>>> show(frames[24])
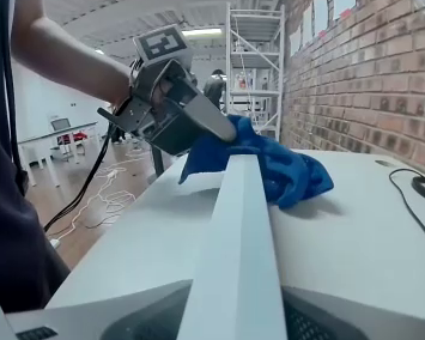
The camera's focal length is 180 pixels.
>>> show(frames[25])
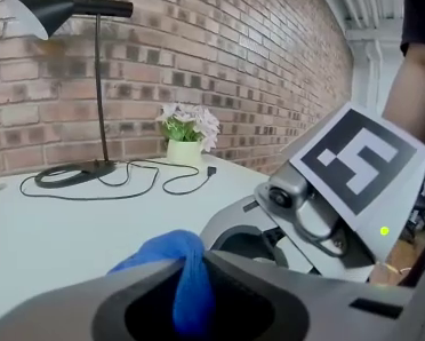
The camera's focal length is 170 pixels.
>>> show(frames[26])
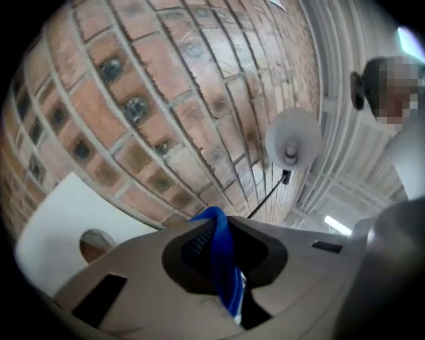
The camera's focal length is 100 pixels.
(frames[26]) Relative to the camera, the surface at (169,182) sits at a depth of 18.5 centimeters.
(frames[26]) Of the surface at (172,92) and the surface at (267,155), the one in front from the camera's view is the surface at (172,92).
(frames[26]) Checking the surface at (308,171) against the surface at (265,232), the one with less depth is the surface at (265,232).
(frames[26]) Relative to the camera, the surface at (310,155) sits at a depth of 19.7 centimeters.
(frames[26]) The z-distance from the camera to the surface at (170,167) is 17.6 centimeters.
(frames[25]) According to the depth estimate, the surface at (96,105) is 42.0 centimeters from the camera.
